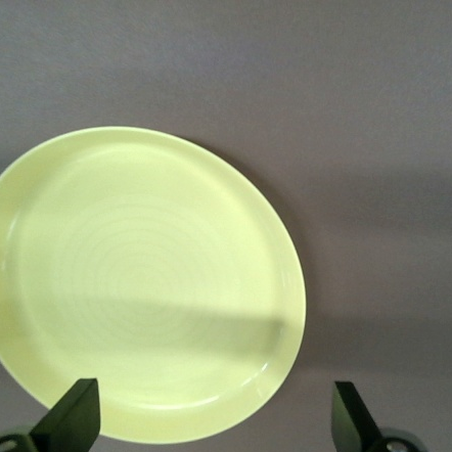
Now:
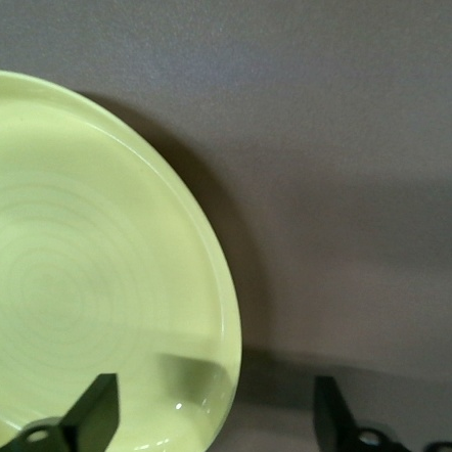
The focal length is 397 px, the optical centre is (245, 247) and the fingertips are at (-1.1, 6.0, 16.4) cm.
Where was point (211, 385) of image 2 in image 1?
[280, 339]
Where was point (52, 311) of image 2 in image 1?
[144, 300]
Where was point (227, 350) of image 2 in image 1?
[292, 312]
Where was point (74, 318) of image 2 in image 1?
[162, 303]
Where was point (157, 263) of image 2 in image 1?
[233, 253]
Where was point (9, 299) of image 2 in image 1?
[106, 295]
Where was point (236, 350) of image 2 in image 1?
[301, 310]
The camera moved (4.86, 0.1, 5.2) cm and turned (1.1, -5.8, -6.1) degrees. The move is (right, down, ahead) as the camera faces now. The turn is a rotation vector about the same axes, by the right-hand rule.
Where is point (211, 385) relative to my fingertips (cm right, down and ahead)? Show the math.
Match in image 1: (280, 339)
Lens distortion: small
With the camera's turn undone = (280, 339) rotated by (-1.1, 5.8, 6.1) degrees = (311, 354)
Shift in x = 311 - 211 = 100 px
Pixels from centre = 311 - 245 = 66 px
Depth = (focal length * move right - pixels from centre * move ahead) / shift = (397 * 4.86 - 66 * 5.2) / 100 = (1929.42 - 343.2) / 100 = 1586.22 / 100 = 15.9 cm
Right of the camera = (x - centre x) * depth / focal length = (211 - 245) * 15.9 / 397 = -1.4 cm
Down from the camera = (y - centre y) * depth / focal length = (385 - 247) * 15.9 / 397 = 5.5 cm
From the fingertips = (right, down, depth) - fingertips = (-1.4, 5.5, 15.9) - (-1.1, 6.0, 16.4) = (-0.3, -0.5, -0.5) cm
Between the fingers? yes
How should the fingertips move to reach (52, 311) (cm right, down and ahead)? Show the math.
Match in image 1: (144, 300)
Lens distortion: small
With the camera's turn undone = (144, 300) rotated by (-1.1, 5.8, 6.1) degrees = (180, 298)
Shift in x = 180 - 52 = 128 px
Pixels from centre = 180 - 245 = -65 px
Depth = (focal length * move right - pixels from centre * move ahead) / shift = (397 * 4.86 - (-65) * 5.2) / 128 = (1929.42 - (-338)) / 128 = 2267.42 / 128 = 17.7 cm
Right of the camera = (x - centre x) * depth / focal length = (52 - 245) * 17.7 / 397 = -8.6 cm
Down from the camera = (y - centre y) * depth / focal length = (311 - 247) * 17.7 / 397 = 2.9 cm
From the fingertips = (right, down, depth) - fingertips = (-8.6, 2.9, 17.7) - (-1.1, 6.0, 16.4) = (-7.5, -3.1, 1.3) cm
Between the fingers? no
